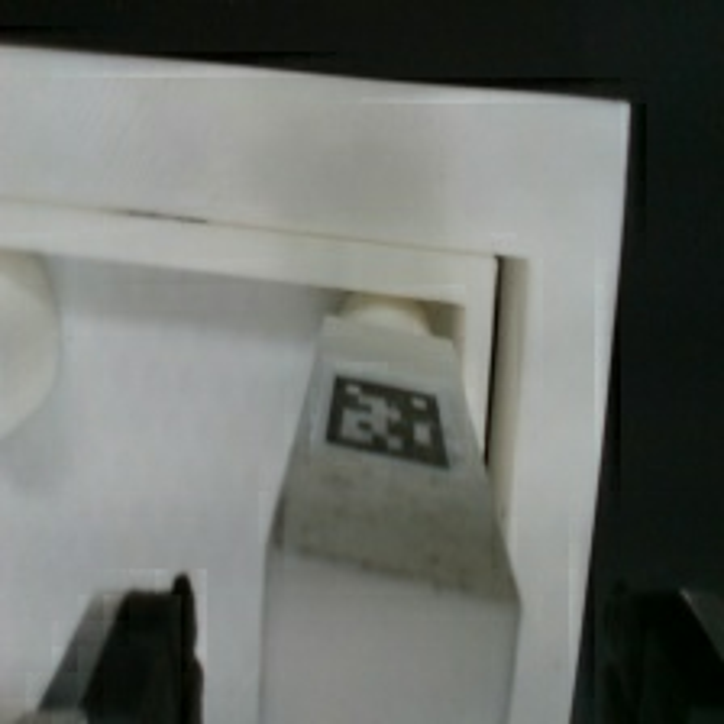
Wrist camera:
From where the picture was taken, the round socket at pixel column 389, row 315 is about 5 inches away.
From where the picture was taken, the leg at pixel column 395, row 486 is about 3 inches away.
From where the picture was taken, the point at column 53, row 521 is about 6 inches away.
From where the picture was taken, the point at column 567, row 586 is about 5 inches away.
From where the picture was taken, the point at column 706, row 486 is about 6 inches away.
From where the picture was taken, the point at column 318, row 437 is about 3 inches away.
The distance between the lens and the point at column 179, row 470 is 6 inches.
